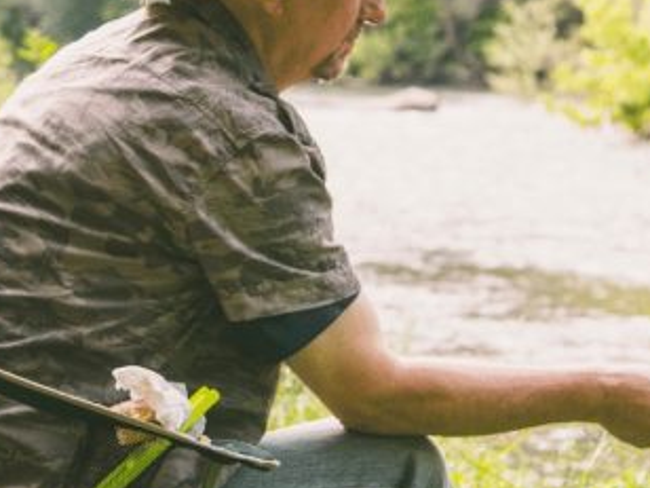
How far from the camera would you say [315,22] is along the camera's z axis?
6.67ft

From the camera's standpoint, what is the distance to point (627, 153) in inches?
641

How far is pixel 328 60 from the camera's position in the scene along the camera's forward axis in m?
2.08

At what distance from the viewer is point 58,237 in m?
1.78

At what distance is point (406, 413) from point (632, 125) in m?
16.0

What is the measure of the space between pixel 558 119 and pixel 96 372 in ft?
61.0

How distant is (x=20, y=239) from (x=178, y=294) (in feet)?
0.65

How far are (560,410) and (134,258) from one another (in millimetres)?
579

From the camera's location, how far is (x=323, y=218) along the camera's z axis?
72.1 inches

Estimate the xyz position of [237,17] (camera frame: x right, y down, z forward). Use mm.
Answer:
(-116, -298, 2012)

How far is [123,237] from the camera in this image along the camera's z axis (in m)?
1.80

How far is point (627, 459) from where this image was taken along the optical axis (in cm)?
498

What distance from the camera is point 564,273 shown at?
9.71 m

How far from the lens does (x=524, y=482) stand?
14.4 ft

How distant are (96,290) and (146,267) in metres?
0.07

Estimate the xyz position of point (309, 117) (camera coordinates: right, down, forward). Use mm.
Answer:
(-207, -1651, 19980)

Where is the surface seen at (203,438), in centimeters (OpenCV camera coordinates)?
(-13, 21, 167)

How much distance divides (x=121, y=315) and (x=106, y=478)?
0.20 metres
